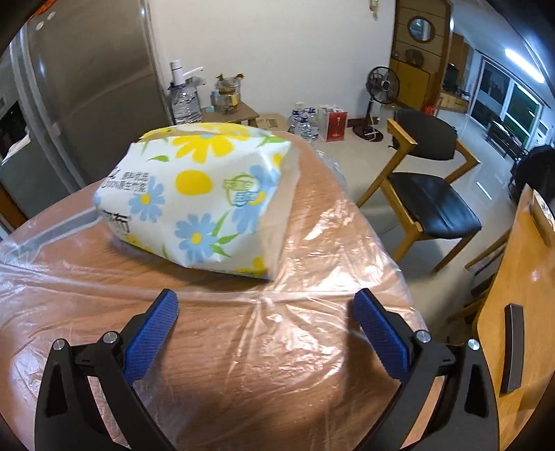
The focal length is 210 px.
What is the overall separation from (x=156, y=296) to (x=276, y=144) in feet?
0.361

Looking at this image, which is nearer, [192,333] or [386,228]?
[192,333]

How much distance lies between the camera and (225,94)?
106.1 centimetres

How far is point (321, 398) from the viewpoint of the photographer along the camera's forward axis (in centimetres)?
8.0

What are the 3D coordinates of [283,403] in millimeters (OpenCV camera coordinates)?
(8, 82, 80)

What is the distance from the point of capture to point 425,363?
4.7 cm

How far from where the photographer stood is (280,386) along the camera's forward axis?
0.085m

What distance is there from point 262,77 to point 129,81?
42.09 inches

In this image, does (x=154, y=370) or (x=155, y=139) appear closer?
(x=154, y=370)

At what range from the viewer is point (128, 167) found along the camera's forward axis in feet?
0.342

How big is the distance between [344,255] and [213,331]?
0.291 ft

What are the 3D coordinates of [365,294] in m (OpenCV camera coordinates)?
(0.050, 0.030, 0.098)

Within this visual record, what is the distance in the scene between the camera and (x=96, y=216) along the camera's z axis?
0.157 m

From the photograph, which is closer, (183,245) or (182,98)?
(183,245)

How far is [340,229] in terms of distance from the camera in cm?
13.8

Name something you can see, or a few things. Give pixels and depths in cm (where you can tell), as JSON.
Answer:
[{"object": "clear plastic sheet", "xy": [295, 312]}, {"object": "flower-printed tissue pack", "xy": [201, 198], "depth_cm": 9.2}]

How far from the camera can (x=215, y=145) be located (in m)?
0.096

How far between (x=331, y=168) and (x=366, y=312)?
13.8 centimetres
